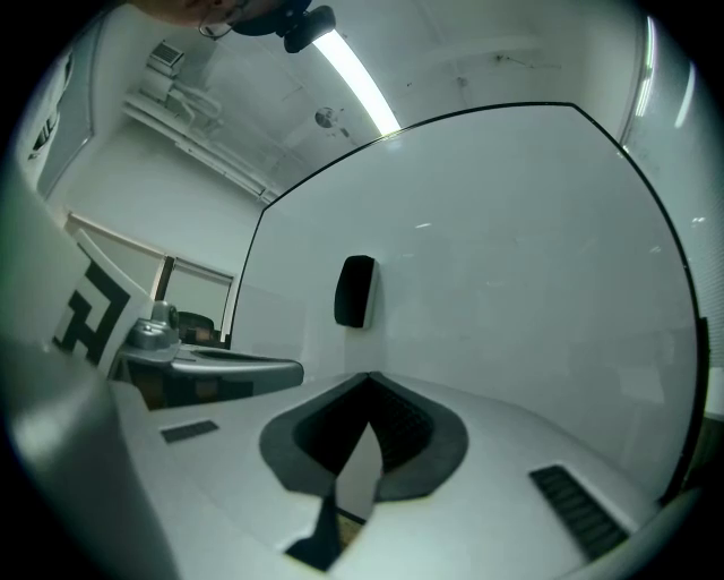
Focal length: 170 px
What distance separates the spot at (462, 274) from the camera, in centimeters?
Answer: 20.9
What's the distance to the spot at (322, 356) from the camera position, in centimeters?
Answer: 28.3
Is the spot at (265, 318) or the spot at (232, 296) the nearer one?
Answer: spot at (265, 318)
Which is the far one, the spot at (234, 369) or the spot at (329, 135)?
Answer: spot at (329, 135)
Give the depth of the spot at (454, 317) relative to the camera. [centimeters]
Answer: 20.1
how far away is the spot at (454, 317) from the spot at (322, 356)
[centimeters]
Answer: 22.0
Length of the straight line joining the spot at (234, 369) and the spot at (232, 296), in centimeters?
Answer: 216.5
